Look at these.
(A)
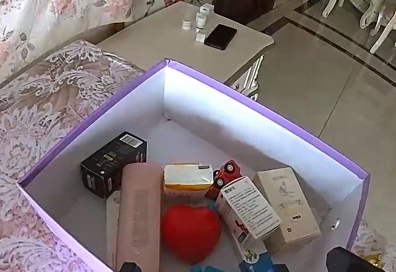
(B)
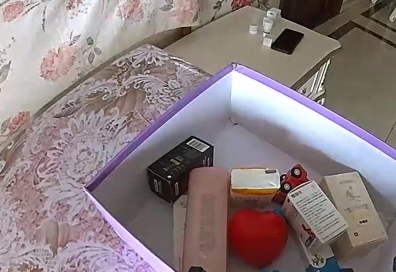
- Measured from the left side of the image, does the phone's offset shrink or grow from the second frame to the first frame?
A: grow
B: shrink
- B: shrink
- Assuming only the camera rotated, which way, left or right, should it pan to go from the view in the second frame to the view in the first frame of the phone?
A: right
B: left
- A: right
